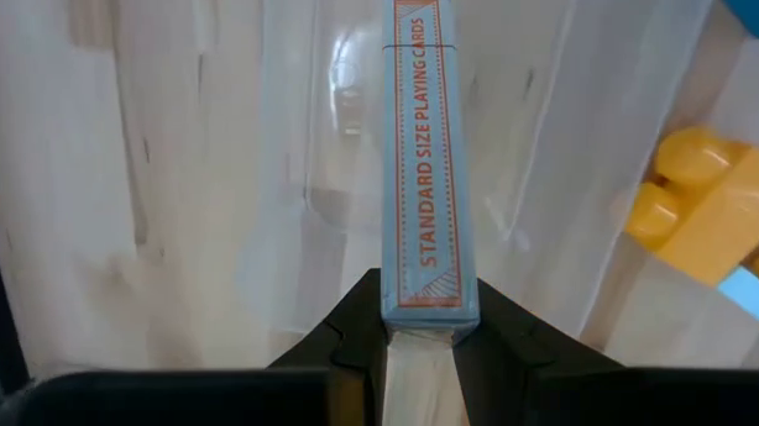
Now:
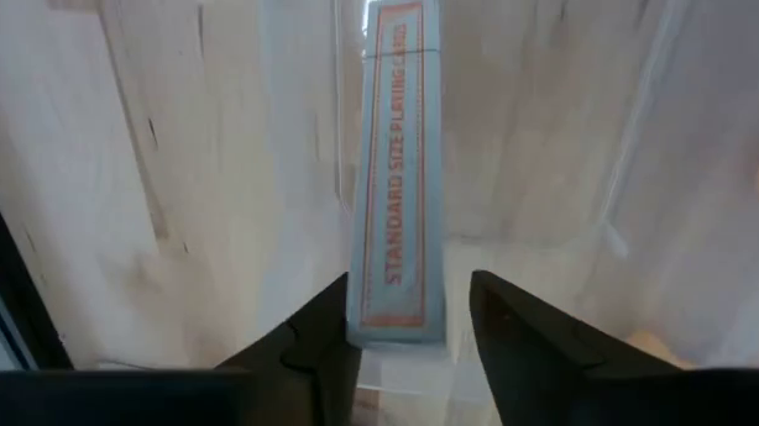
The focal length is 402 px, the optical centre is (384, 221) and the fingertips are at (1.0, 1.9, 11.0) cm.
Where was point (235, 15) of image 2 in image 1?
[230, 66]
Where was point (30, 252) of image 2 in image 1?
[6, 249]
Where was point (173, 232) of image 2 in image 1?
[152, 238]
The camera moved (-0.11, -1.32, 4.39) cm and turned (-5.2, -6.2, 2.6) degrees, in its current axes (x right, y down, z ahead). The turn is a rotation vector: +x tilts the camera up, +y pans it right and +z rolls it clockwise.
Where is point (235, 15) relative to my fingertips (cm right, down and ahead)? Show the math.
In image 1: (230, 66)
Lens distortion: small
Without the rotation = (230, 66) rotated by (5.2, 6.2, -2.6) degrees = (266, 35)
Parallax in x = 266 - 235 = 31 px
Pixels from centre = 266 - 384 = -118 px
Depth = (focal length * move right - pixels from centre * move ahead) / parallax = (402 * (-0.11) - (-118) * 4.39) / 31 = (-44.22 - (-518.02)) / 31 = 473.8 / 31 = 15.3 cm
Right of the camera = (x - centre x) * depth / focal length = (235 - 384) * 15.3 / 402 = -5.7 cm
Down from the camera = (y - centre y) * depth / focal length = (15 - 221) * 15.3 / 402 = -7.8 cm
From the fingertips = (right, down, depth) - fingertips = (-5.7, -7.8, 15.3) - (1.0, 1.9, 11.0) = (-6.7, -9.7, 4.3) cm
Would closing now pinch that exact spot? no
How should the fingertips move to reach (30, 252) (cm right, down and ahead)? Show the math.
In image 1: (6, 249)
Lens distortion: small
Without the rotation = (6, 249) rotated by (5.2, 6.2, -2.6) degrees = (83, 226)
Parallax in x = 83 - 30 = 53 px
Pixels from centre = 83 - 384 = -301 px
Depth = (focal length * move right - pixels from centre * move ahead) / parallax = (402 * (-0.11) - (-301) * 4.39) / 53 = (-44.22 - (-1321.39)) / 53 = 1277.17 / 53 = 24.1 cm
Right of the camera ≈ -21.6 cm
Down from the camera ≈ 1.9 cm
From the fingertips = (right, down, depth) - fingertips = (-21.6, 1.9, 24.1) - (1.0, 1.9, 11.0) = (-22.6, 0.0, 13.1) cm
Would closing now pinch that exact spot? no
